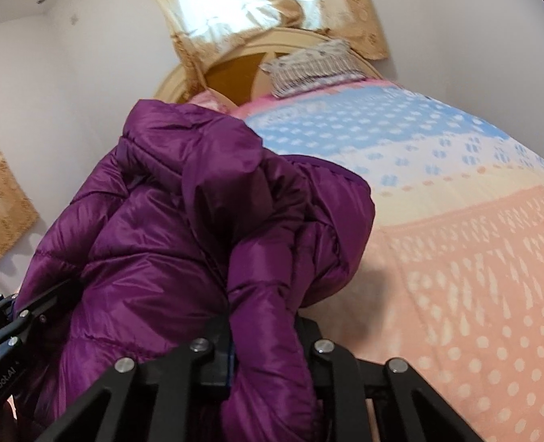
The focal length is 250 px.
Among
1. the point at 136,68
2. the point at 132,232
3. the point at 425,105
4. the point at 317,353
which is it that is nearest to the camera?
the point at 317,353

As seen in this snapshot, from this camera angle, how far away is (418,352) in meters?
0.131

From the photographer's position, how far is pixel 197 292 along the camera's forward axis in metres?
0.119

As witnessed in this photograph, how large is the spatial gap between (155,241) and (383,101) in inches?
31.62

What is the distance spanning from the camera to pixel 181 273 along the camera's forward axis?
119mm

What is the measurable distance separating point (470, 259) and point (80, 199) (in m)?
0.345

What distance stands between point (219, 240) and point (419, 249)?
0.621ft

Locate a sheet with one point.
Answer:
(487, 283)

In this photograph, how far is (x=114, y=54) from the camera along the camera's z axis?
1.368m

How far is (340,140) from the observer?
0.491 metres

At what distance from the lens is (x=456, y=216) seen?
0.215 m

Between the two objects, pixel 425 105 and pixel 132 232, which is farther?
pixel 425 105

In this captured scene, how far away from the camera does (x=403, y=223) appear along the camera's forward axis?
0.782ft

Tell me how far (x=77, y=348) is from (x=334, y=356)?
0.372ft

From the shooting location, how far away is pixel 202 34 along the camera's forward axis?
1282mm

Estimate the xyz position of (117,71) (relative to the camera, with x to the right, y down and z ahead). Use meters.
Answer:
(-1.247, -1.279, 1.465)

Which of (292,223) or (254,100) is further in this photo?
(254,100)

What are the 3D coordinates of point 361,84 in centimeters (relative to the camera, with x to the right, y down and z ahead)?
(45.4, -69.0, 104.4)
